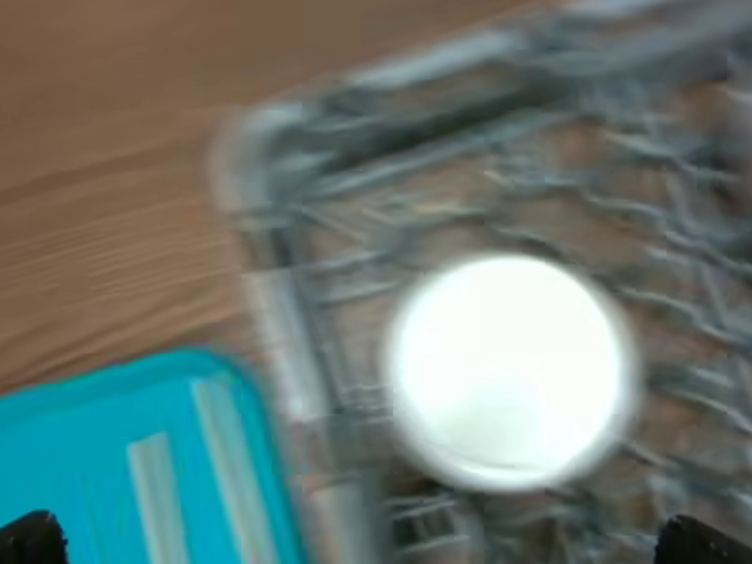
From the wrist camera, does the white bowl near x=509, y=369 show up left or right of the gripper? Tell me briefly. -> The white bowl near x=509, y=369 is positioned to the gripper's right.
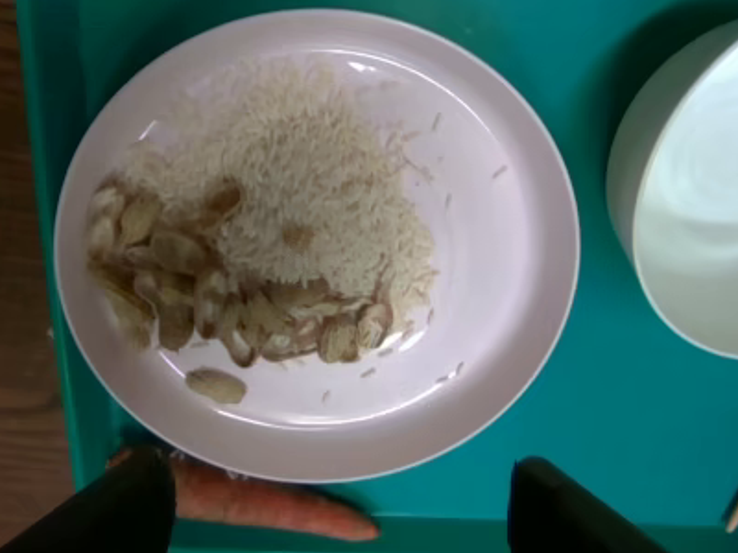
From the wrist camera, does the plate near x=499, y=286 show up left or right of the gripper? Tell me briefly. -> The plate near x=499, y=286 is positioned to the gripper's right.
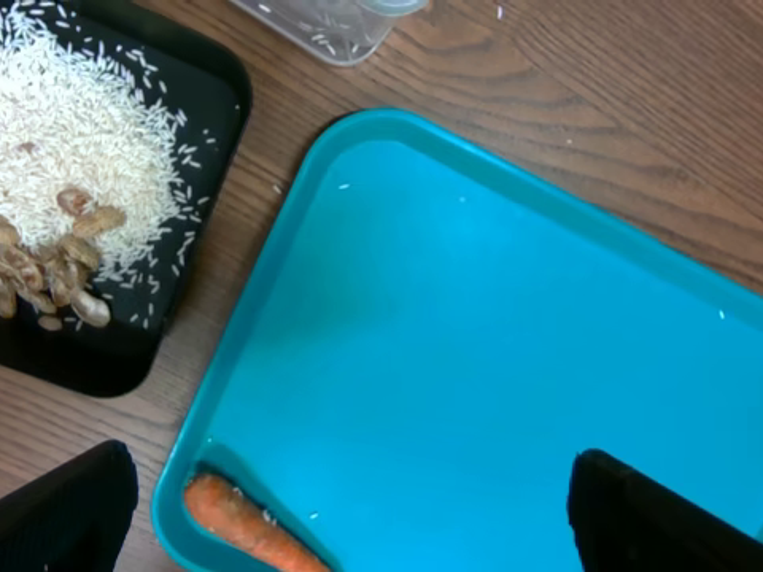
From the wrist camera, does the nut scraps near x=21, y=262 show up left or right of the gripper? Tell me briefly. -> The nut scraps near x=21, y=262 is positioned to the gripper's left.
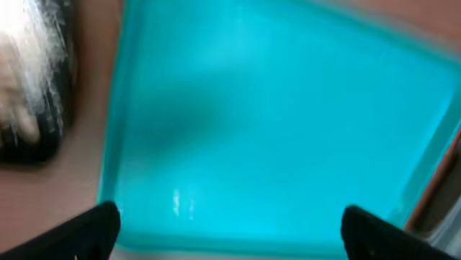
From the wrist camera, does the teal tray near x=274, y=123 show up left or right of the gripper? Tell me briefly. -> The teal tray near x=274, y=123 is positioned to the gripper's right.
